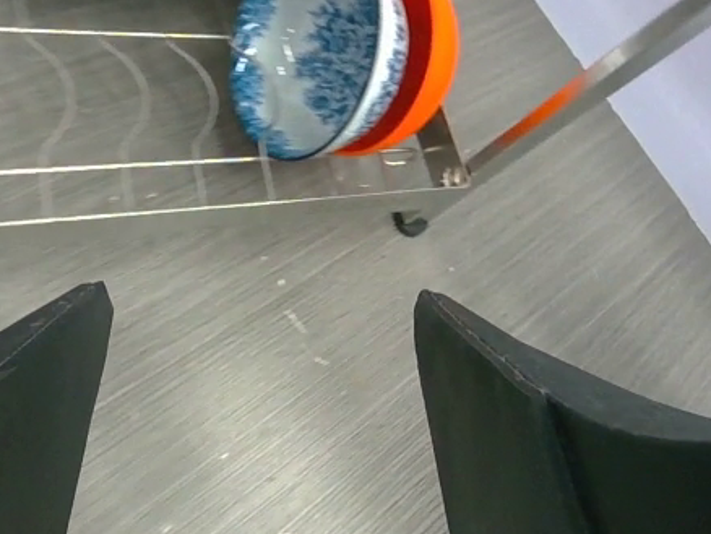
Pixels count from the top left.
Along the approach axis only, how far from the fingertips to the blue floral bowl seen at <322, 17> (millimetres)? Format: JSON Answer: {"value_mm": 245}
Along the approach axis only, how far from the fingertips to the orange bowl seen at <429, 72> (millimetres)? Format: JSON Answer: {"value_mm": 170}
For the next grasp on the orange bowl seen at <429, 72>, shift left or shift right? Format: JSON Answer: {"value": "right"}
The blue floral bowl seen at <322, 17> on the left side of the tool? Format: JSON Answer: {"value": false}
